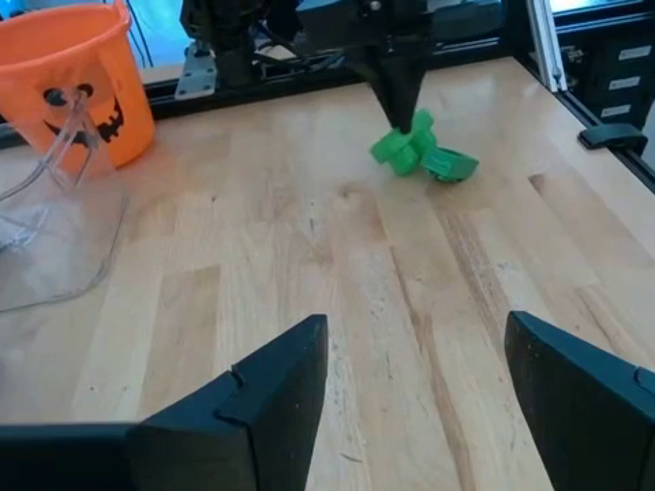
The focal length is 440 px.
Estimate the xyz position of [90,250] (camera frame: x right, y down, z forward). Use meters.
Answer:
(-0.211, 0.004, 0.419)

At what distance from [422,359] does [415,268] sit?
0.08 m

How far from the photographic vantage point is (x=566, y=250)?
32.3 cm

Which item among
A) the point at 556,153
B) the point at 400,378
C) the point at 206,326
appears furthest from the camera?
the point at 556,153

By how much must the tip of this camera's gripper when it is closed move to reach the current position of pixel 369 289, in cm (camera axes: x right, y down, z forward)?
(1.0, 1.3, 22.5)

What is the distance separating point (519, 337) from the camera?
94 millimetres

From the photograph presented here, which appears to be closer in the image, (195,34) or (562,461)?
(562,461)

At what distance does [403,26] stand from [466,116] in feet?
0.58

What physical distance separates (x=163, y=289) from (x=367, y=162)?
223 mm

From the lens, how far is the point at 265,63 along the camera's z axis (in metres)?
0.59

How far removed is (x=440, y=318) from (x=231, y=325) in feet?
0.50

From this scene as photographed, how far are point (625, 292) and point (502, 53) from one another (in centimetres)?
39.8

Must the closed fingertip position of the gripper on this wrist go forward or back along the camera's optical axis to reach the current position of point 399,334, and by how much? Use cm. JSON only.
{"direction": "forward", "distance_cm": 19.2}

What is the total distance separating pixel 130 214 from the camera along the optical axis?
1.478ft

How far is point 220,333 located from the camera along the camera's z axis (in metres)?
0.33

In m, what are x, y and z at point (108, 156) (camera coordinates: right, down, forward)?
(-0.225, -0.093, 0.483)

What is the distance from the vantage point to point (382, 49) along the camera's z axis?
0.35 meters

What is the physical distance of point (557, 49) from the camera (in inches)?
19.29

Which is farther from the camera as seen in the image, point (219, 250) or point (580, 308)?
point (219, 250)

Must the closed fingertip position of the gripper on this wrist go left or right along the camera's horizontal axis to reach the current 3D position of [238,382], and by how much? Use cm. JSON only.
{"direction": "left", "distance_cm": 3.6}

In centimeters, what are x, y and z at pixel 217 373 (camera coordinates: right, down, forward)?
(-7.3, 8.6, 30.6)

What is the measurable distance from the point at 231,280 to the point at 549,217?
26.6 centimetres

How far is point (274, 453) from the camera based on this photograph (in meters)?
0.07

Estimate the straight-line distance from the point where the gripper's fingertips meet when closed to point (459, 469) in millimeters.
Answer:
169

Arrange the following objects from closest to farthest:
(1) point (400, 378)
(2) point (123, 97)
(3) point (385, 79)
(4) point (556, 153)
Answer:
(1) point (400, 378) < (3) point (385, 79) < (4) point (556, 153) < (2) point (123, 97)

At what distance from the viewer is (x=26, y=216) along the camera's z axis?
1.556 feet

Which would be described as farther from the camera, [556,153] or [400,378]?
[556,153]
